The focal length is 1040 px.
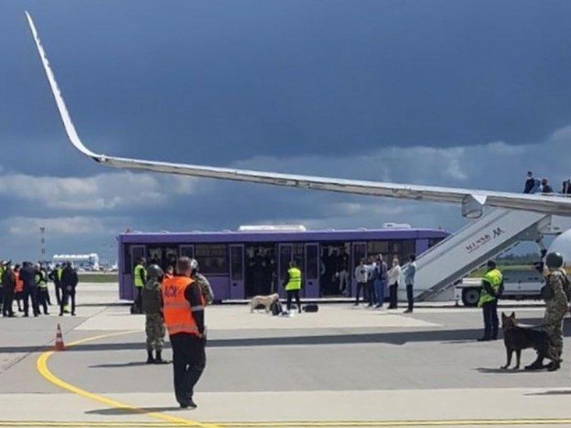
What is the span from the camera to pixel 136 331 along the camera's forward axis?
24825 mm

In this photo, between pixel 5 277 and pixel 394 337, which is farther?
pixel 5 277

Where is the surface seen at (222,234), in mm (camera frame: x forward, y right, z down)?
(39983, -2415, 781)

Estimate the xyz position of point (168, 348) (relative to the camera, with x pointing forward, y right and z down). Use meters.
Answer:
(19.73, -2.21, 2.56)

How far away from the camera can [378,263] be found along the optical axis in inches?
1374

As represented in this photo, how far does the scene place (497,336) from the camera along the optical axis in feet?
68.4

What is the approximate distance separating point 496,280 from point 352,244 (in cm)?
2084

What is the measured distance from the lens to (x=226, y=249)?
40.1 metres

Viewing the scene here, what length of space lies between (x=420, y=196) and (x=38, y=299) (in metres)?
16.4

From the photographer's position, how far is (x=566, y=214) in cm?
2071

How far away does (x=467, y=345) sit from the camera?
63.4ft

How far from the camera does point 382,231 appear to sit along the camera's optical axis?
39988 mm

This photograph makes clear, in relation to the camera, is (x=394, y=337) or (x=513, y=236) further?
(x=513, y=236)

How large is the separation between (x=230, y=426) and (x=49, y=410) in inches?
96.7

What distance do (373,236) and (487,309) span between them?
65.7 feet

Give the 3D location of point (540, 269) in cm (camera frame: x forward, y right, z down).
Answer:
(2869, 713, 155)

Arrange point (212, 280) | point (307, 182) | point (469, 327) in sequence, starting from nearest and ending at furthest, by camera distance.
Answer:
1. point (307, 182)
2. point (469, 327)
3. point (212, 280)

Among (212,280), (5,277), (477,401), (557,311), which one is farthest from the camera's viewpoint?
(212,280)

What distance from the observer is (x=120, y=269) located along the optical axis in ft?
130

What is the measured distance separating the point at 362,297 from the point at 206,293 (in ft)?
81.3

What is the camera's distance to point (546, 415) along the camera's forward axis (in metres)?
10.9

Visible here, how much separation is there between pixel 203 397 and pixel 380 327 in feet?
39.5
